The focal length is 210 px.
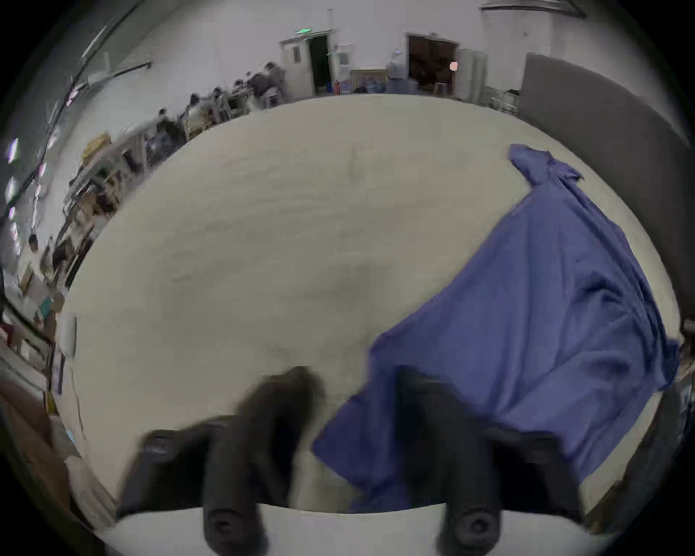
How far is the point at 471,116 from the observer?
49.8 centimetres
